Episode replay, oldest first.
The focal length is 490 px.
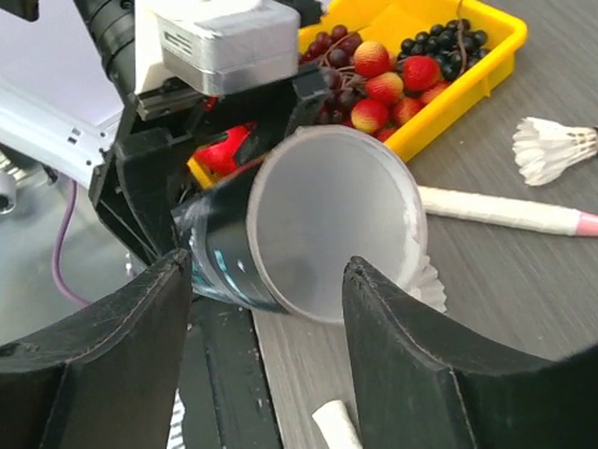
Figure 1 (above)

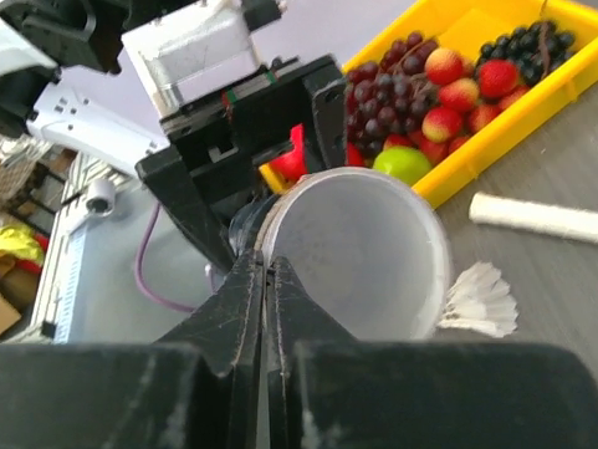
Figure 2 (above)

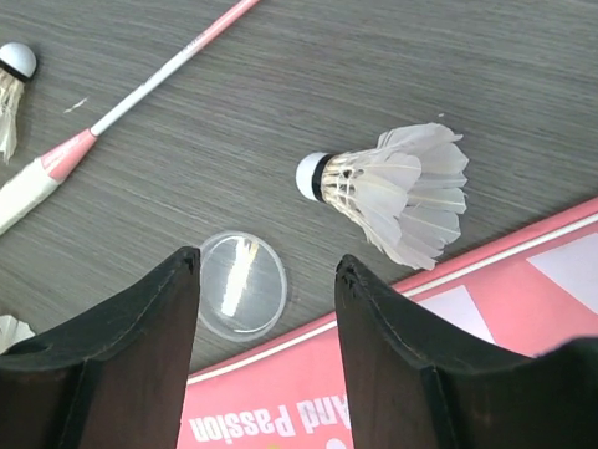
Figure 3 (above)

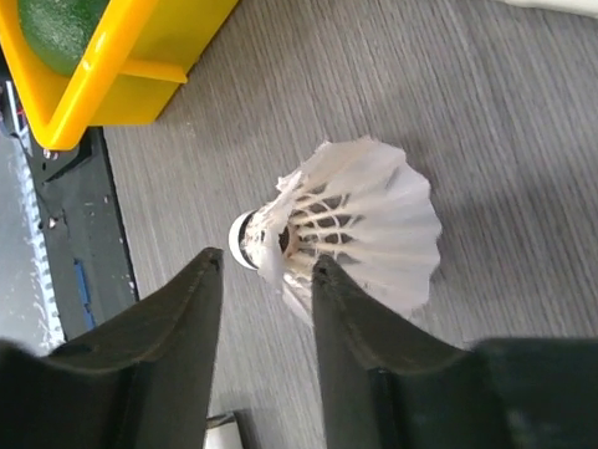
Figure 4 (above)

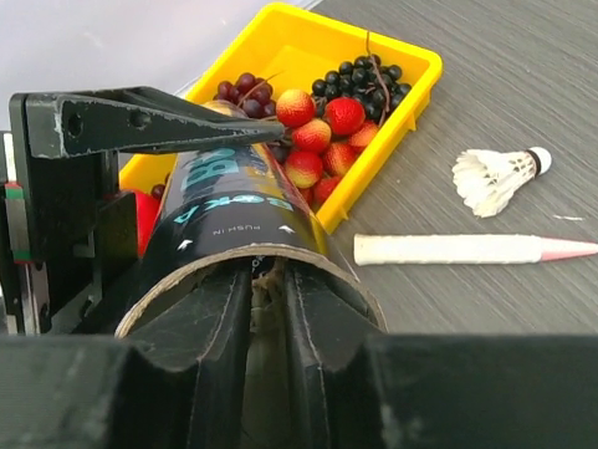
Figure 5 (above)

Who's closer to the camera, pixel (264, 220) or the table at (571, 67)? Pixel (264, 220)
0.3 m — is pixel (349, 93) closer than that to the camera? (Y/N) N
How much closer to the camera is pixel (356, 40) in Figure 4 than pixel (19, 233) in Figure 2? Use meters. 2.101 m
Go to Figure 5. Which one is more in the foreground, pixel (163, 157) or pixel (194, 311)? Pixel (194, 311)
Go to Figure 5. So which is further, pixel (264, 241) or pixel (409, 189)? Pixel (409, 189)
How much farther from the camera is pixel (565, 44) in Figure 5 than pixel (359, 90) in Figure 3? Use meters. 0.259 m
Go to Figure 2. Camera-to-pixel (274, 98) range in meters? 0.247 m
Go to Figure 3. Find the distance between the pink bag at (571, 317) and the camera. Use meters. 0.223 m
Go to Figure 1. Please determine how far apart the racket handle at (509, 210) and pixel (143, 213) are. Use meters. 0.355 m
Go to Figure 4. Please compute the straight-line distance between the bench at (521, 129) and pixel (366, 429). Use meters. 0.119 m
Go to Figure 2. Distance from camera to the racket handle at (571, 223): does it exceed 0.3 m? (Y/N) Y
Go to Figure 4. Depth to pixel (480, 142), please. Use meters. 0.162 m
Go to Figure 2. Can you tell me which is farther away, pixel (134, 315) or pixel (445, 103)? Pixel (134, 315)
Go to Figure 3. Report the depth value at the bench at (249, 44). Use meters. 0.289 m
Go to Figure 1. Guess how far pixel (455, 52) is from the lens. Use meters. 0.533 m
